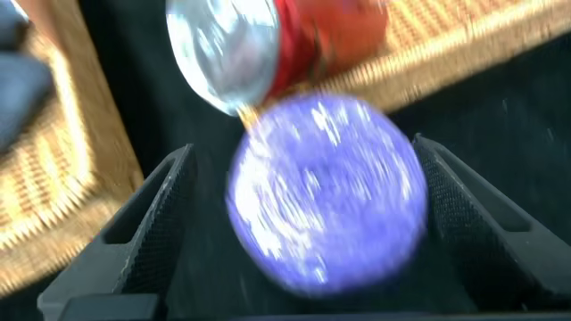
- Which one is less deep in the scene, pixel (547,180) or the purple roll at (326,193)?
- The nearer one is the purple roll at (326,193).
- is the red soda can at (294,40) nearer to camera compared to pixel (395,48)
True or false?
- true
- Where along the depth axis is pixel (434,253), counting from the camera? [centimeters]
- I'd say 18.6 cm.
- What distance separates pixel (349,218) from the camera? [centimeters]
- Roughly 8.5 cm from the viewpoint.
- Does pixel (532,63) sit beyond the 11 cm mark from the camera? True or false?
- true
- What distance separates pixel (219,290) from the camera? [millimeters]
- Close to 179 mm.
